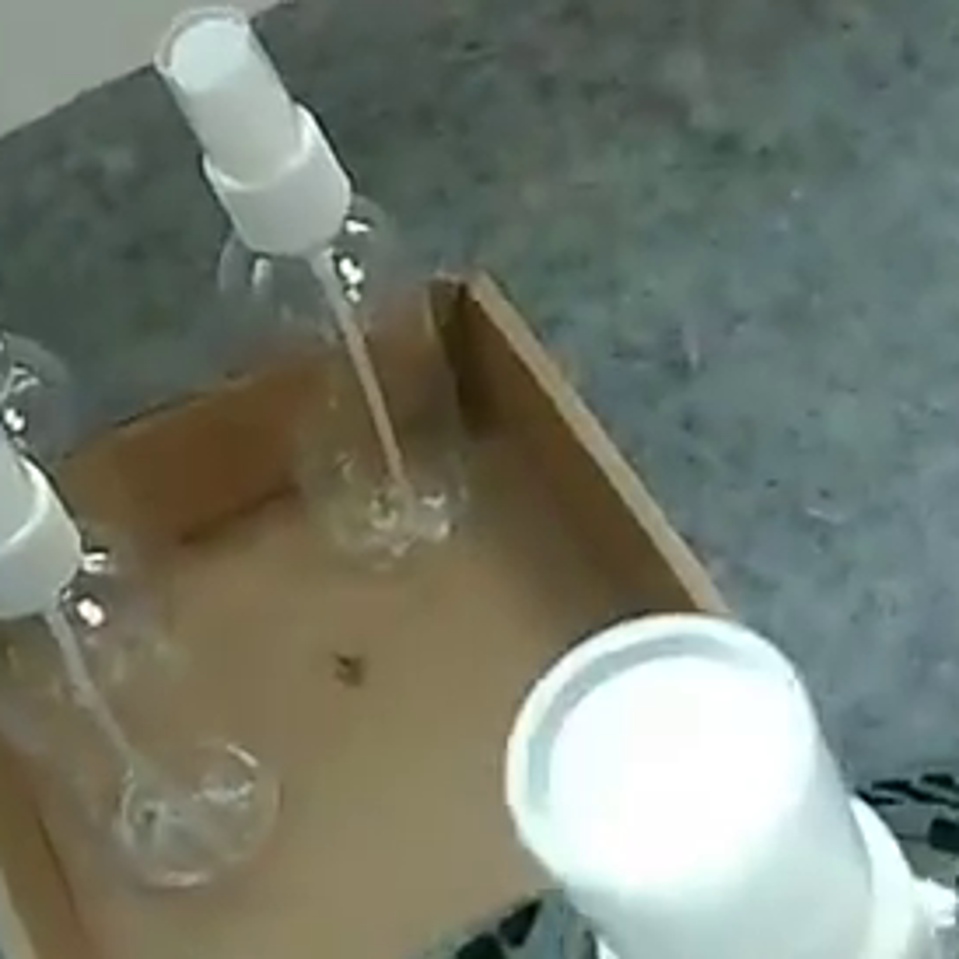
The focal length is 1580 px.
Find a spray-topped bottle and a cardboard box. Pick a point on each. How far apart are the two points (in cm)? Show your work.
Spray-topped bottle: pixel (320, 281), depth ≈ 30.0 cm
Cardboard box: pixel (383, 684), depth ≈ 36.1 cm
Difference across the image ≈ 7.6 cm
Depth difference = 36.1 - 30.0 = 6.1 cm
Total distance = √(difference across the image² + depth difference²) = √(7.6² + 6.1²) = 9.7 cm
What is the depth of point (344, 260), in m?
0.30
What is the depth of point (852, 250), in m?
0.41
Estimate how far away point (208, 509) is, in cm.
37.8
